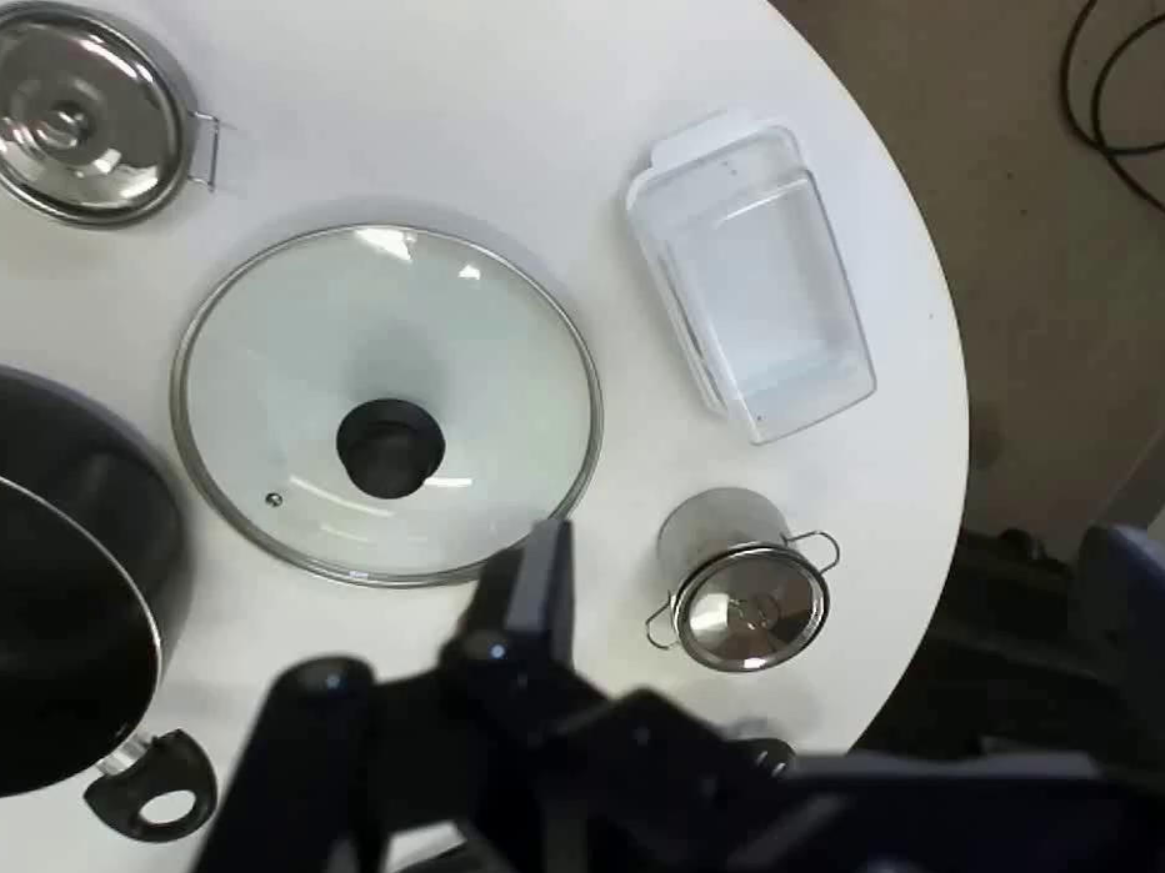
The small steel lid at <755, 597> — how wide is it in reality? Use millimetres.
90

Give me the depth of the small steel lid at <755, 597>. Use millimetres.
529

